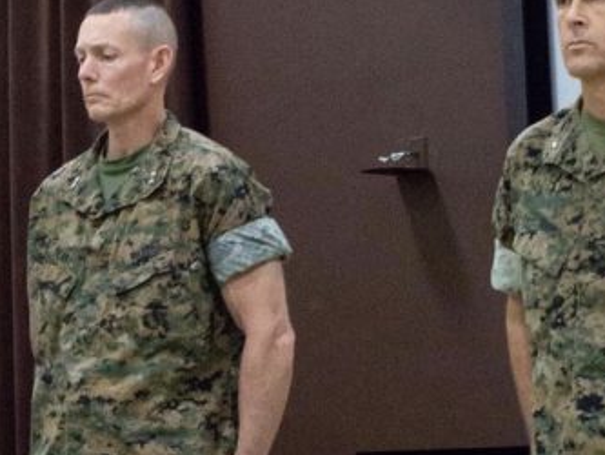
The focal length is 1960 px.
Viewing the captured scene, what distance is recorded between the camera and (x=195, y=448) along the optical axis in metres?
3.25

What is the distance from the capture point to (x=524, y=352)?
10.2 ft

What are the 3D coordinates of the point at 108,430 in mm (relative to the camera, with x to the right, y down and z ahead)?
(-324, 338, 3257)

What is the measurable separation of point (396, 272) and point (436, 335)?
22 cm

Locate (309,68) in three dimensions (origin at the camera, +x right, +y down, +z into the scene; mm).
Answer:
(20, -442, 5470)

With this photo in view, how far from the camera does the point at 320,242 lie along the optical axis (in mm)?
5415

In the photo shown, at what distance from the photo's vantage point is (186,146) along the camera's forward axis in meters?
3.41

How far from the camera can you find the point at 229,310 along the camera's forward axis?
3.32m

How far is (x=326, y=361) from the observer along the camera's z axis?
537 cm

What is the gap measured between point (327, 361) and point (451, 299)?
437 millimetres

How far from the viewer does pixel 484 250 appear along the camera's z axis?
5071 mm

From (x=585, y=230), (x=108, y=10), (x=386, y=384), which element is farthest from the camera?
(x=386, y=384)

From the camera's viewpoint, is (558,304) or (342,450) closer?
(558,304)

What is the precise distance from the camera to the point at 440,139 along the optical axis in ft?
17.0

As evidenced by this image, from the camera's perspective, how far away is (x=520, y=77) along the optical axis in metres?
5.02

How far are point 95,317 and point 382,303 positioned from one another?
205cm

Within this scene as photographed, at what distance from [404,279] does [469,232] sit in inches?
9.4

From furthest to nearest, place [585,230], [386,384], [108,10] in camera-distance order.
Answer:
[386,384] > [108,10] > [585,230]

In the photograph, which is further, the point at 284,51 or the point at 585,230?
the point at 284,51

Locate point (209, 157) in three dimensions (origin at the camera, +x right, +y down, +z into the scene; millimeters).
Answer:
(-159, -120, 3363)

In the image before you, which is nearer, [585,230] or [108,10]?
[585,230]

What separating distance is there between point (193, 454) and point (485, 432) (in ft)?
6.22

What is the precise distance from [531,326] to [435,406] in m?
2.14
